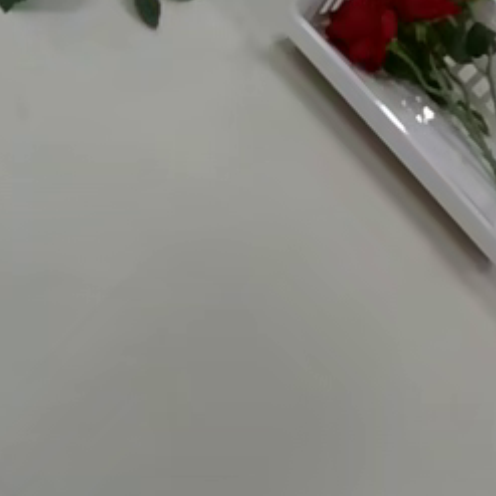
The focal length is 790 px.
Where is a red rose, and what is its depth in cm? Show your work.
Location: (364, 29)
Edge pixels: (341, 4), (387, 46)
Apparent size = √((387 − 341)² + (46 − 4)²) = 62 px
Real size ≈ 6.0 cm
Distance = focal length × real size / apparent size = 790 × 6.0 / 62 = 76.5 cm
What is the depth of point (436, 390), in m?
0.612
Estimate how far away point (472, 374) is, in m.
0.655
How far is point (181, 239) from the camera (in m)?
0.533
